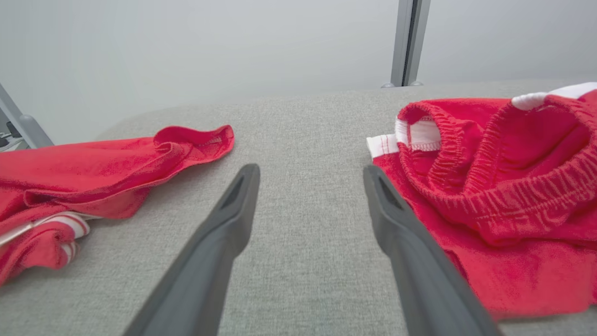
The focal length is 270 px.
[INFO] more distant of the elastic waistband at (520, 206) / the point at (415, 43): point at (415, 43)
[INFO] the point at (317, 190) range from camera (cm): 21.8
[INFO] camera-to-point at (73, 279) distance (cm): 19.5
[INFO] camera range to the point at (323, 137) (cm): 27.4
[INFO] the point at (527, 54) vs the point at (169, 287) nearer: point at (169, 287)
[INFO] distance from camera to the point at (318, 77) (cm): 63.0
